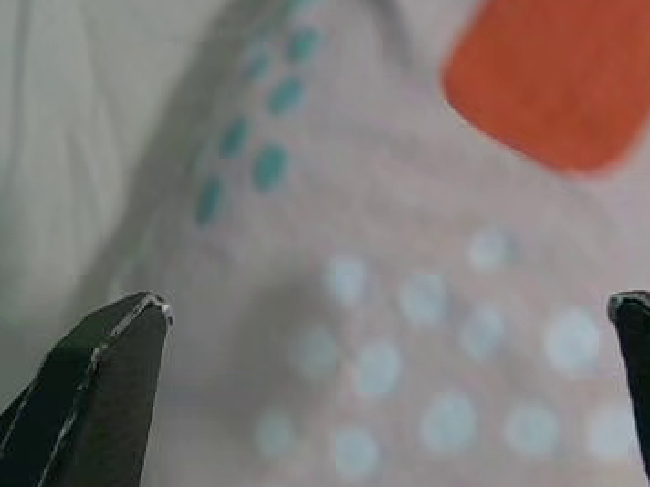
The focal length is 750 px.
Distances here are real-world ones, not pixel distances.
Measured point to point, the spot at (83, 263) and the spot at (351, 88) are 7.1 inches apart.
Of the spot at (325, 130) and the spot at (28, 281), the shallower in depth is the spot at (325, 130).
Of the spot at (351, 88) and the spot at (83, 263), the more remote from the camera is the spot at (83, 263).
The spot at (106, 165) appears at a camera distance of 13.9 inches.
Looking through the camera, the spot at (488, 106) is about 8.0 inches away.
Measured point to point, the spot at (28, 281) and the spot at (325, 130) are 7.6 inches apart.
Relative to the camera, the spot at (614, 90) sits at a depth of 7.6 inches.
